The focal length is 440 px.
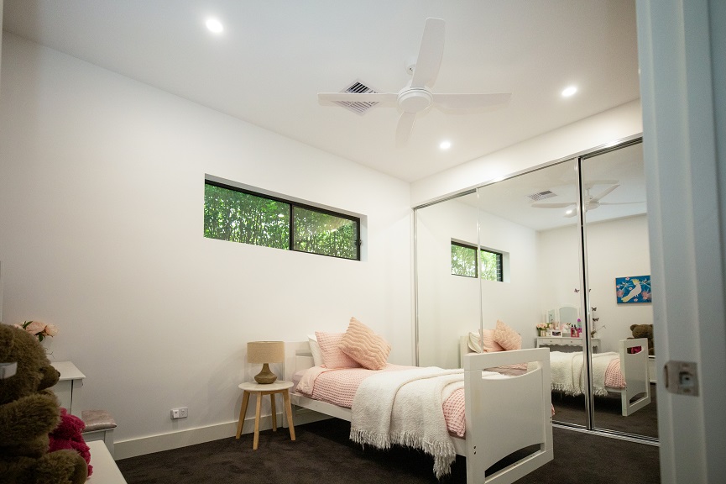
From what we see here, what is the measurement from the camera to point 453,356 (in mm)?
4879

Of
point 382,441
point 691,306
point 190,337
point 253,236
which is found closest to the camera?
point 691,306

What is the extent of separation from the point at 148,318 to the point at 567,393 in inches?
141

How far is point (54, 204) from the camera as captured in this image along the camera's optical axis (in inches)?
119

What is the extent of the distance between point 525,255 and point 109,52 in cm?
397

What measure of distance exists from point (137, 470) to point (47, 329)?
105 cm

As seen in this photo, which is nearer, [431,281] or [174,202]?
[174,202]

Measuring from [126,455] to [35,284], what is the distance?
133 cm

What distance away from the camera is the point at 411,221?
18.8 ft

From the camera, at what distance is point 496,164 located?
4.77 m

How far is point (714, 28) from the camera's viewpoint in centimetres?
73

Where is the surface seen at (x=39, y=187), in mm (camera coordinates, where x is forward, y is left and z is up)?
(2967, 2169, 363)

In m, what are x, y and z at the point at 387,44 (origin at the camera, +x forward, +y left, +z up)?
(3.02, -0.17, 1.35)

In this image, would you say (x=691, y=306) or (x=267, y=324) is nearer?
(x=691, y=306)

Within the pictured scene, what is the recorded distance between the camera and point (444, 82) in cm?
346

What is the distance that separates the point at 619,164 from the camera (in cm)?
381

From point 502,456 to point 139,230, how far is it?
2960 millimetres

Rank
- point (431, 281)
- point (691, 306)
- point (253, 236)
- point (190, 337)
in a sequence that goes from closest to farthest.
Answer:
point (691, 306) → point (190, 337) → point (253, 236) → point (431, 281)

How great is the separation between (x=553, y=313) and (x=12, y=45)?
4.75m

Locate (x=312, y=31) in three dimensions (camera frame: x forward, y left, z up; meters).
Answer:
(2.91, 0.33, 1.39)

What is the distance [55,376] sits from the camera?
108cm

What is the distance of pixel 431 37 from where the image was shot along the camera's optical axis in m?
2.27

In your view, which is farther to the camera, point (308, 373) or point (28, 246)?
point (308, 373)
